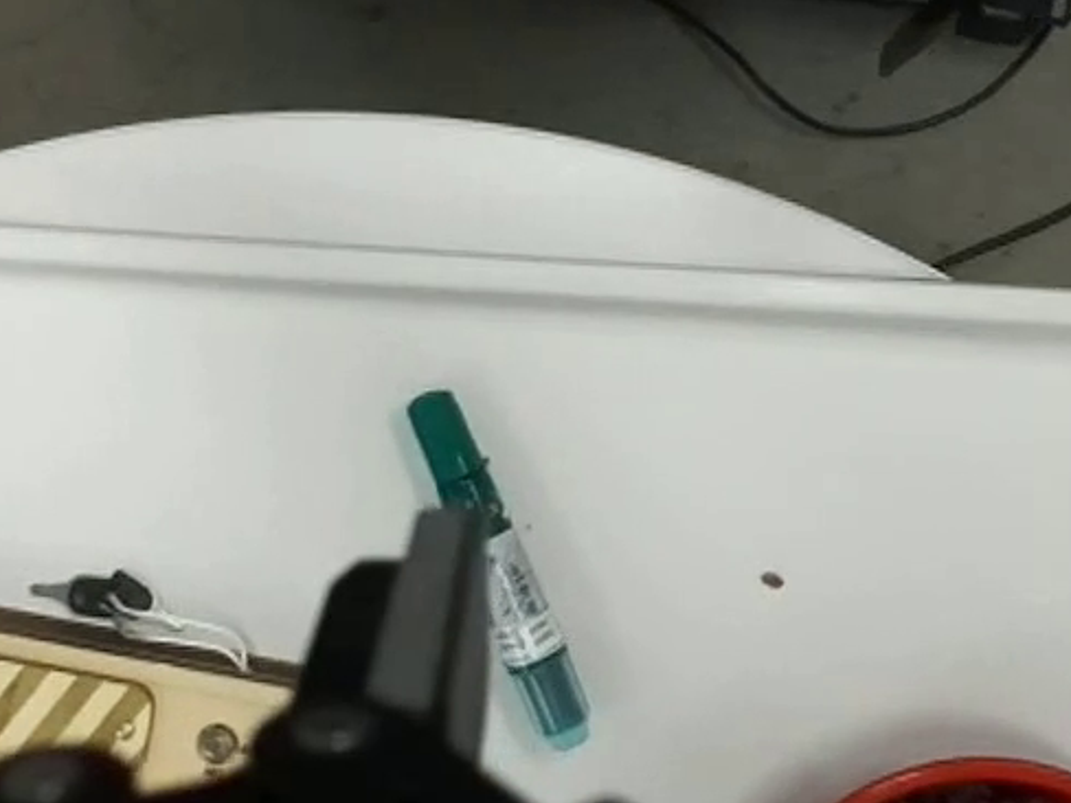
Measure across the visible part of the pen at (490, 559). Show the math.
Physical size ≈ 13.7 cm
Opposite edges: (418, 398), (575, 746)
Size in pixels = √((575 − 418)² + (746 − 398)²) = 382 px
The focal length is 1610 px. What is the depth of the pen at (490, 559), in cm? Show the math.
Depth = focal length × physical size / size in pixels = 1610 × 13.7 / 382 = 57.7 cm
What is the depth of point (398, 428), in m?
0.59
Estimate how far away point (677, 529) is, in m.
0.58
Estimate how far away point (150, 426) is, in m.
0.59
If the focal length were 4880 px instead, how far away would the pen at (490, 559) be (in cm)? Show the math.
Depth = focal length × physical size / size in pixels = 4880 × 13.7 / 382 = 175.0 cm
